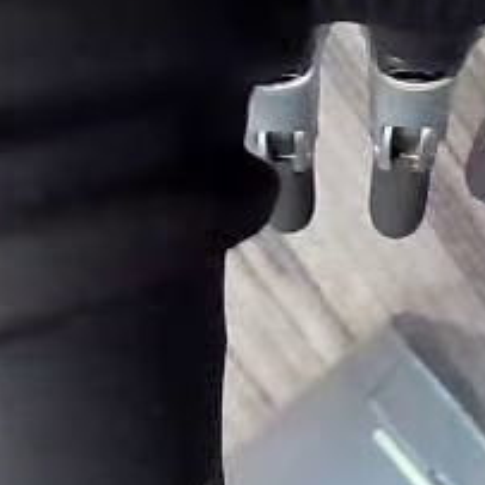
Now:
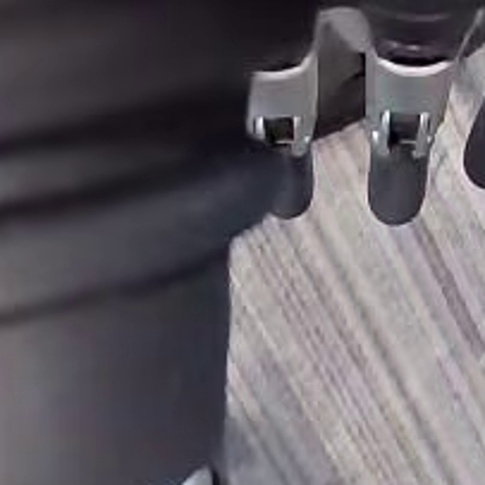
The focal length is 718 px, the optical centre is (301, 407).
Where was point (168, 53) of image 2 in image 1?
on the gripper
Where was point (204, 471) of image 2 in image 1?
on the gripper
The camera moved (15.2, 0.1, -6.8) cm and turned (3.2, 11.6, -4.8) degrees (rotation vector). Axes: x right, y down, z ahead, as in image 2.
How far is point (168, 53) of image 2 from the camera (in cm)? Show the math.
In image 1: it moves with the camera, so can't triangulate
Depth ≈ 4.9 cm
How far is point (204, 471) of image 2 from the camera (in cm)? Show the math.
In image 1: it moves with the camera, so can't triangulate
Depth ≈ 7.3 cm
